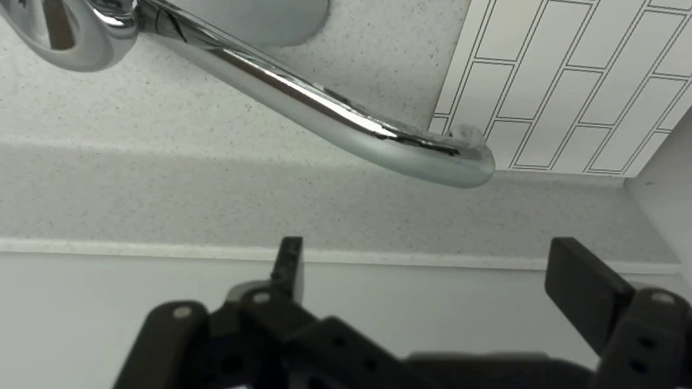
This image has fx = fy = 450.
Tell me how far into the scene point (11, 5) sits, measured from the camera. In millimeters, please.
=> Around 188 mm
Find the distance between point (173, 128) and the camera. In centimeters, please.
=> Around 36.2 cm
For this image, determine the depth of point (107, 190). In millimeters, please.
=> Around 337 mm
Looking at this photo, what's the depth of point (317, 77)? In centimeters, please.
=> Around 34.3 cm
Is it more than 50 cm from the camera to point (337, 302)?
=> No
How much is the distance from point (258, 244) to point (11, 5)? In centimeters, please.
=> Around 19.4 cm
